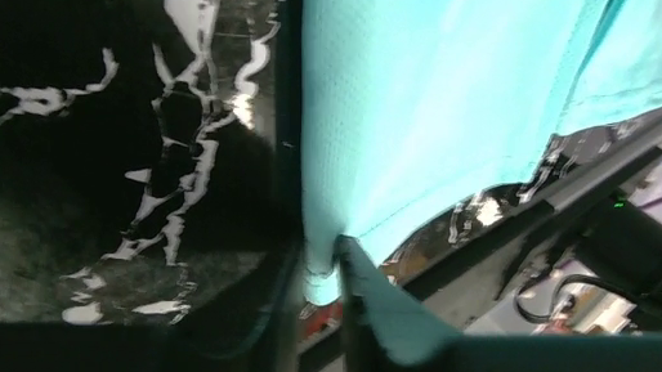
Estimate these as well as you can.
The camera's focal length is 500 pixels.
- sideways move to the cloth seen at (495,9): right by 4.6 cm
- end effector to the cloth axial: 3.6 cm
